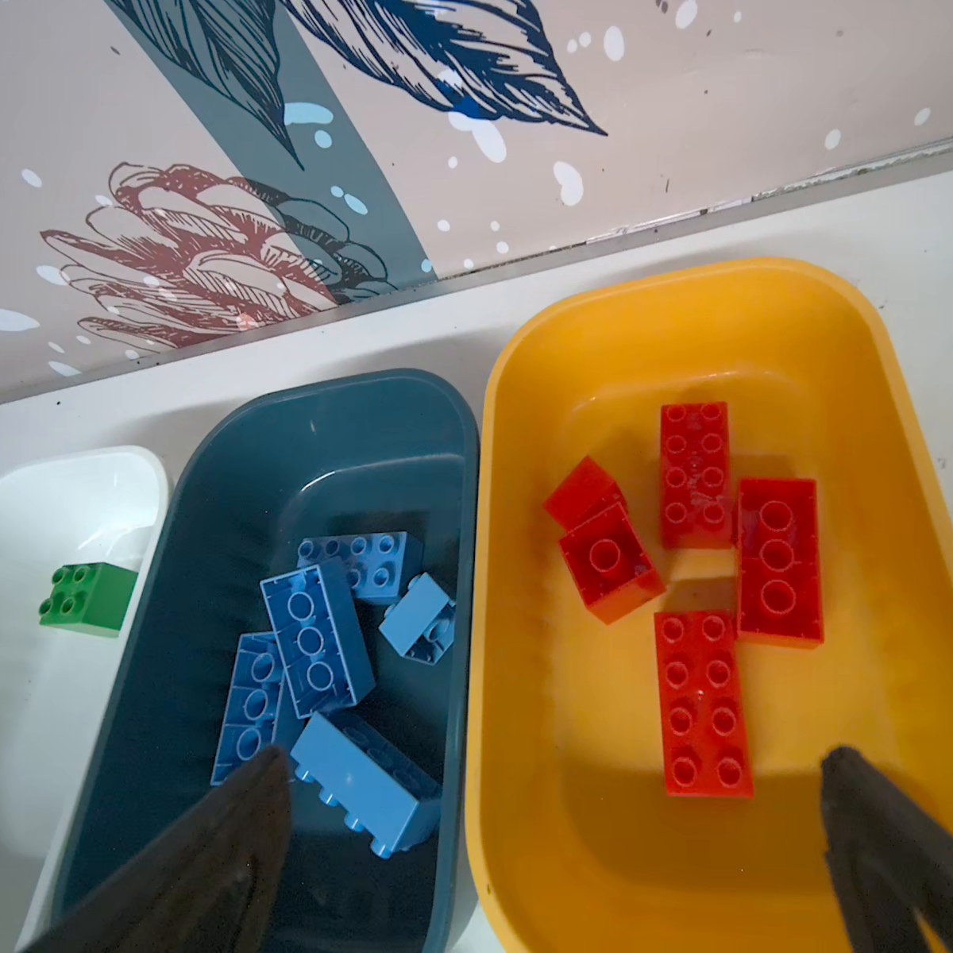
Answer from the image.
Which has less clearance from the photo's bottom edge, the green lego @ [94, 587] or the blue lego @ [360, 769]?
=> The blue lego.
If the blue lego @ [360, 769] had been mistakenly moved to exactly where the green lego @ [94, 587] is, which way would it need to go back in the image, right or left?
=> Right.
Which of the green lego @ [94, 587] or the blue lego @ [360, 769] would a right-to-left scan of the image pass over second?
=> The green lego.
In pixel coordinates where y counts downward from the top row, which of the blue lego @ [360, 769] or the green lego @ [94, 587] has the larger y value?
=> The blue lego.
